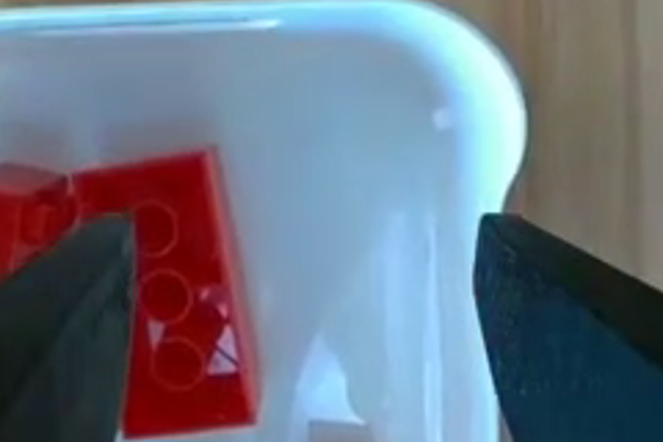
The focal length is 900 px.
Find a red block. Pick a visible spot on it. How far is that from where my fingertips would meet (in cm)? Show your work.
Where the fingertips would meet: at (321, 261), depth ≈ 11.0 cm
Red block: at (191, 368), depth ≈ 21.1 cm
Forward = object depth − fingertip depth = 21.1 − 11.0 = 10.1 cm
Right of the fingertips ≈ -2.1 cm
Down from the fingertips ≈ 4.3 cm
Distance = √(forward² + right² + down²) = √(10.1² + (-2.1)² + 4.3²) = 11.2 cm
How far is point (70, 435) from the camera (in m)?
0.07
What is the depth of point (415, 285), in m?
0.23
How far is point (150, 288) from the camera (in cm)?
21.0
